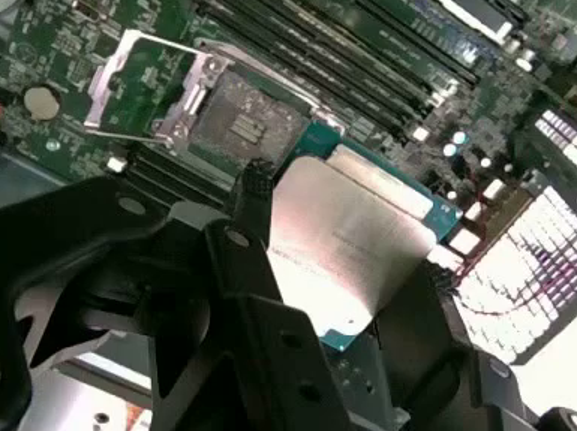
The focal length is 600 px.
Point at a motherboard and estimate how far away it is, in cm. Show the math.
Position in the image: (186, 54)
Edges: (2, 65), (570, 65)
Size in pixels = 570 − 2 = 568 px
True size ≈ 33.3 cm
Depth = focal length × true size ÷ size in pixels = 600 × 33.3 ÷ 568 = 35.2 cm
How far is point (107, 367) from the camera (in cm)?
27.7
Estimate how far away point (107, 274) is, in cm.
9.9
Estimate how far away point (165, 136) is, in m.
0.363
